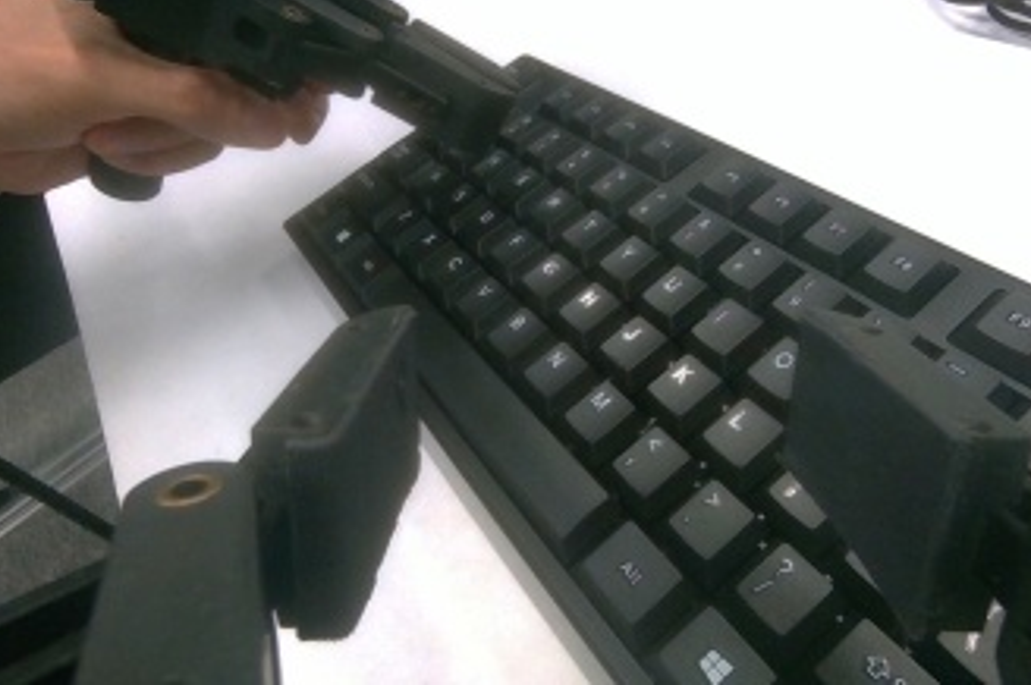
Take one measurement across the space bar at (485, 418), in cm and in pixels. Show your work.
True size ≈ 1.6 cm
Edge pixels: (466, 437), (512, 394)
Apparent size = sqrt((512 - 466)^2 + (437 - 394)^2) = 63 px
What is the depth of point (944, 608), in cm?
7.1
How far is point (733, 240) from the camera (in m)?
0.191
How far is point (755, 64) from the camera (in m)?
0.279
